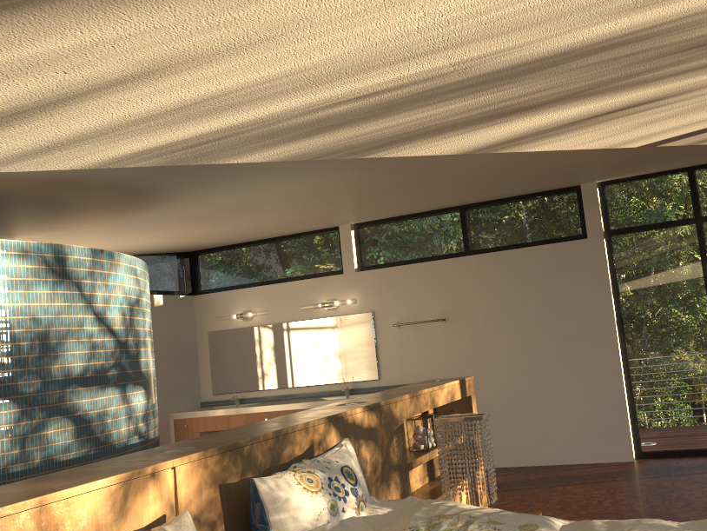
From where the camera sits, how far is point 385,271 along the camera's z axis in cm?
760

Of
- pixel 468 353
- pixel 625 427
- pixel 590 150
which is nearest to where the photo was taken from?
pixel 590 150

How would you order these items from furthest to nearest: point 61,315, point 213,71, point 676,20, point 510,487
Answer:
point 510,487, point 61,315, point 676,20, point 213,71

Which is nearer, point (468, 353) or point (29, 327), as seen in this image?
point (29, 327)

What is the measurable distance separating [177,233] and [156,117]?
11.9ft

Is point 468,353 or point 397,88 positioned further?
point 468,353

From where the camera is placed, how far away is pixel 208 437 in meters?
2.70

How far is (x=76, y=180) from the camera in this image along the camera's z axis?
9.92 ft

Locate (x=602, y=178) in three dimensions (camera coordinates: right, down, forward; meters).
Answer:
(2.15, -0.75, 6.49)

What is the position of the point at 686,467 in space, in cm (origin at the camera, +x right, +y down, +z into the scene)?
(265, 162, 595)

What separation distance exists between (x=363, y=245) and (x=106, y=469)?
19.0 feet

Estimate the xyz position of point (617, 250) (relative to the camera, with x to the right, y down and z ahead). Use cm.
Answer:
(237, -13, 675)

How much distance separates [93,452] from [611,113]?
275cm

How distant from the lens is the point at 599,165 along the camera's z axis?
5287mm

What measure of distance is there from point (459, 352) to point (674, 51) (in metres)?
4.55

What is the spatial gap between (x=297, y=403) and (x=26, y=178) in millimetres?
4792

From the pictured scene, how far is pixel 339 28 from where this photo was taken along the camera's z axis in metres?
2.19

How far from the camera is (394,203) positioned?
6.12 meters

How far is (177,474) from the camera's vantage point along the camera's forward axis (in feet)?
7.15

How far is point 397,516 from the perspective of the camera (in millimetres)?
2592

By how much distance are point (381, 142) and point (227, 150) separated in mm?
682

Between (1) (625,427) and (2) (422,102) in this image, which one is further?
(1) (625,427)

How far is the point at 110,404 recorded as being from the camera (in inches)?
123
